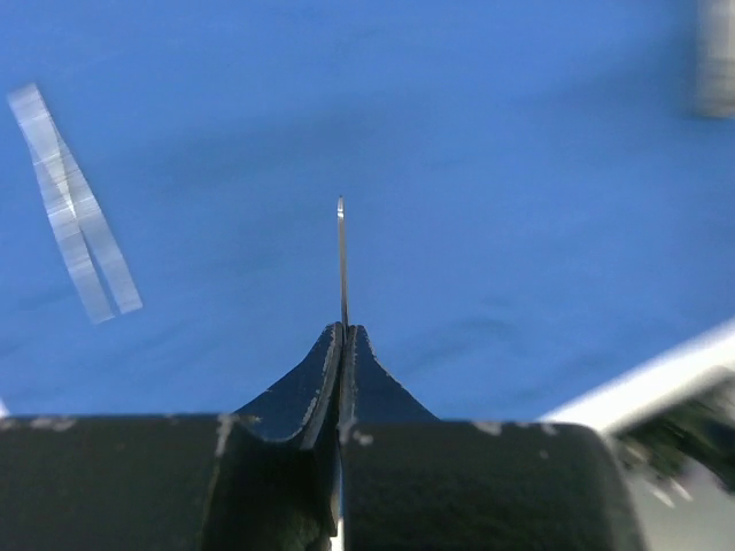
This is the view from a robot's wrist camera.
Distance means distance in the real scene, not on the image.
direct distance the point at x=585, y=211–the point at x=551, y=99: 9.8 centimeters
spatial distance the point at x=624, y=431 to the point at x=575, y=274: 21.6 centimeters
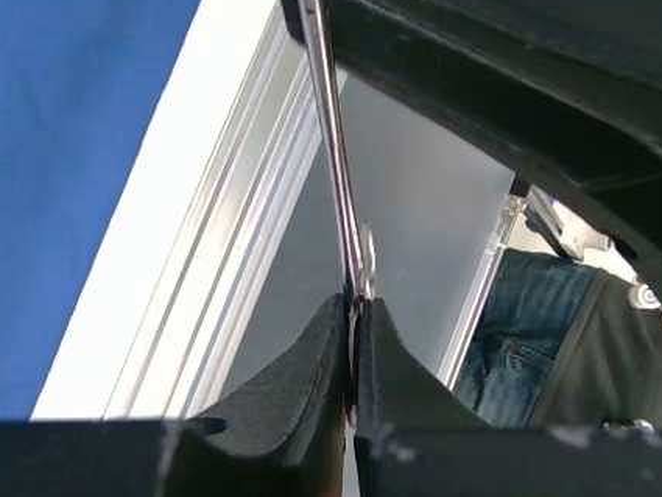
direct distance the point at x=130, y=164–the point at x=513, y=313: 79.3 centimeters
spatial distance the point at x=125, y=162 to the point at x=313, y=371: 23.4 centimeters
